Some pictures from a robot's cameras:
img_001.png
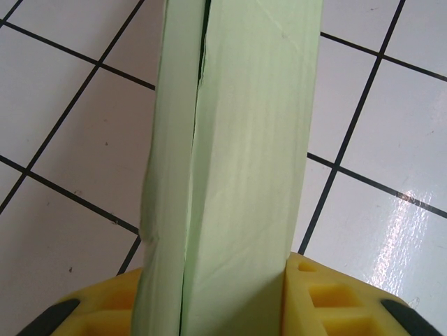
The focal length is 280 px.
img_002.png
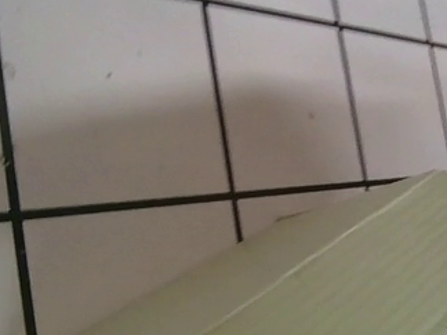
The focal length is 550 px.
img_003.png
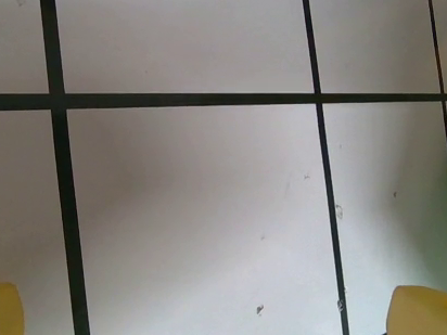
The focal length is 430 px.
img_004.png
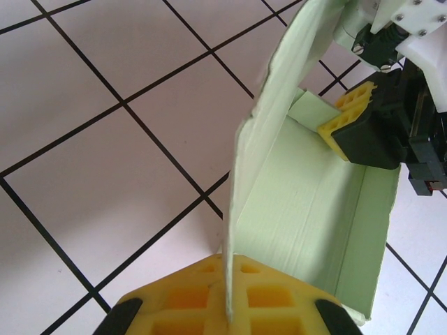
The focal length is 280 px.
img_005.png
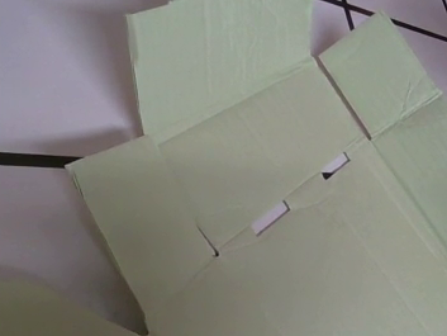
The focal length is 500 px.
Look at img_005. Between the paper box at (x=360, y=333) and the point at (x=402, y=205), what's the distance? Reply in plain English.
A straight line from the paper box at (x=360, y=333) to the point at (x=402, y=205) would be 0.067 m long.
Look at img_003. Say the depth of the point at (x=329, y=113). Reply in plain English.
The point at (x=329, y=113) lies at roughly 0.170 m from the camera.
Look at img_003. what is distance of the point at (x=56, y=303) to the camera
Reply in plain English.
The point at (x=56, y=303) is at a depth of 0.102 m.
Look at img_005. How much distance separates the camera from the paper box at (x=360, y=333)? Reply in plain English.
The picture puts the paper box at (x=360, y=333) at a depth of 0.178 m.
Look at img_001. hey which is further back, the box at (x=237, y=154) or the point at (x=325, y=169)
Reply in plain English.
Of the box at (x=237, y=154) and the point at (x=325, y=169), the more distant from the viewpoint is the point at (x=325, y=169).
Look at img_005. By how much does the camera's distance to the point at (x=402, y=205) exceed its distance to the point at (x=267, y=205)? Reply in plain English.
Taking the point at (x=267, y=205) as the reference, the point at (x=402, y=205) is farther away by 0.034 m.
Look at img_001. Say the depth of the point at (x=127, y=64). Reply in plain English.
The picture puts the point at (x=127, y=64) at a depth of 0.221 m.
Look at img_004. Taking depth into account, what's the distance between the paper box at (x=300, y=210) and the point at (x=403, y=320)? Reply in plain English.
From the paper box at (x=300, y=210) to the point at (x=403, y=320) it is 0.127 m.
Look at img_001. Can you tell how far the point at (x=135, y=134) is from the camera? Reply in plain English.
The scene depth at the point at (x=135, y=134) is 0.206 m.
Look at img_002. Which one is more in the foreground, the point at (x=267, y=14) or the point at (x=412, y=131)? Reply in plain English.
Measured from the camera, the closer of the point at (x=267, y=14) and the point at (x=412, y=131) is the point at (x=267, y=14).
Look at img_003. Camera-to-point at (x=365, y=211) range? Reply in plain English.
From the lens, the point at (x=365, y=211) is about 0.180 m away.
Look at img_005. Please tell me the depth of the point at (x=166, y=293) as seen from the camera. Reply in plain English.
Along the camera's viewing axis, the point at (x=166, y=293) is 0.152 m out.
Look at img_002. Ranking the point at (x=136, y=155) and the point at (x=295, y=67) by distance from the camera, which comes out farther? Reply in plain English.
Between the point at (x=136, y=155) and the point at (x=295, y=67), the object deeper in the scene is the point at (x=295, y=67).
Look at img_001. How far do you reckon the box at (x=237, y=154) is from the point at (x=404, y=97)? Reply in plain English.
The direct distance between the box at (x=237, y=154) and the point at (x=404, y=97) works out to 0.190 m.
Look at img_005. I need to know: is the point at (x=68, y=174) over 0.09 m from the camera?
Yes.
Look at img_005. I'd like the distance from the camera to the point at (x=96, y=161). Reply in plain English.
Looking through the camera, the point at (x=96, y=161) is about 0.155 m away.
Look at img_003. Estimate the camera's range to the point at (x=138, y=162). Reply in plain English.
The scene depth at the point at (x=138, y=162) is 0.118 m.
